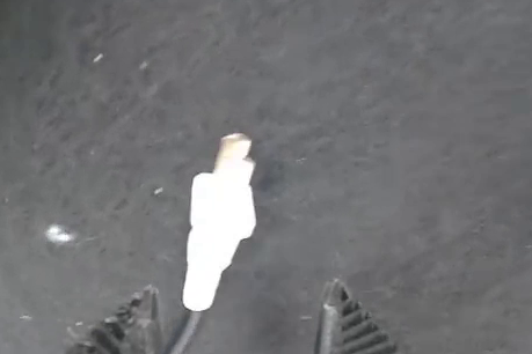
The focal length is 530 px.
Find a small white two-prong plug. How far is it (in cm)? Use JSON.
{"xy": [218, 226], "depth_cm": 14.0}
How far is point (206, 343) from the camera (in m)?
0.169
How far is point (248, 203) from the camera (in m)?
0.144
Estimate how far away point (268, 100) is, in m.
0.136
